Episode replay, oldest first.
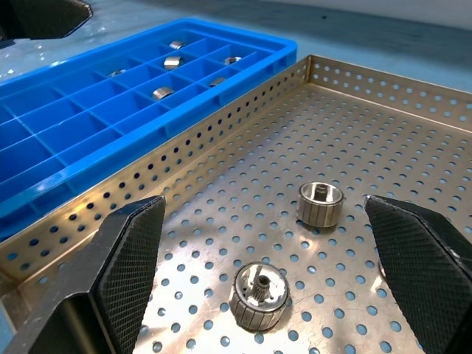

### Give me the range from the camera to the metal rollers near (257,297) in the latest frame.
182 millimetres

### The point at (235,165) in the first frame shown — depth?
306 millimetres

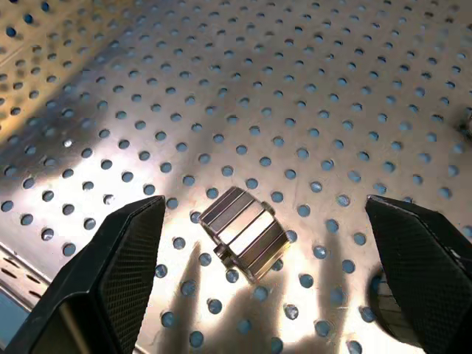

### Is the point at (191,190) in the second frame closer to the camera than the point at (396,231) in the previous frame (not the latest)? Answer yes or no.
no

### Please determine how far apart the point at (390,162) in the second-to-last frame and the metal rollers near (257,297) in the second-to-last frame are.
203 millimetres

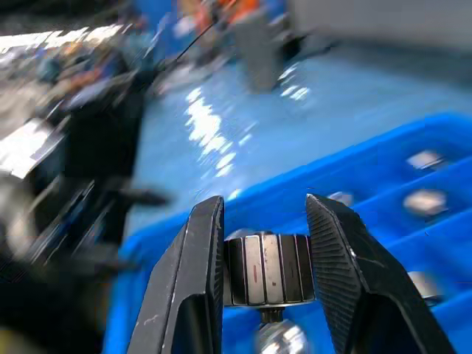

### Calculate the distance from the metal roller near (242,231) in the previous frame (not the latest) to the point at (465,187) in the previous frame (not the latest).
137 millimetres

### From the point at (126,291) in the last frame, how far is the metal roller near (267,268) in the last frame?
160 millimetres

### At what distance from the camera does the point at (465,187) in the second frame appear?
163 millimetres

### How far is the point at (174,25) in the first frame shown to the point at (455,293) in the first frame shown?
521 millimetres

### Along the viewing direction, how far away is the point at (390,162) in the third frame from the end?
292 millimetres

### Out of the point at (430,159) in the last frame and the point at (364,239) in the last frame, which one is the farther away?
the point at (430,159) in the last frame

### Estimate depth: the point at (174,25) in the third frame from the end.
478 millimetres

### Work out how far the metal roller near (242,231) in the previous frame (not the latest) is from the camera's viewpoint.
116 millimetres

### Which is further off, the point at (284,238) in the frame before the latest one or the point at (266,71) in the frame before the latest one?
the point at (266,71) in the frame before the latest one

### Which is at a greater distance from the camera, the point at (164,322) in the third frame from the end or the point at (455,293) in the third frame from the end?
the point at (164,322) in the third frame from the end

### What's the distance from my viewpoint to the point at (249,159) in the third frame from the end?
312 millimetres

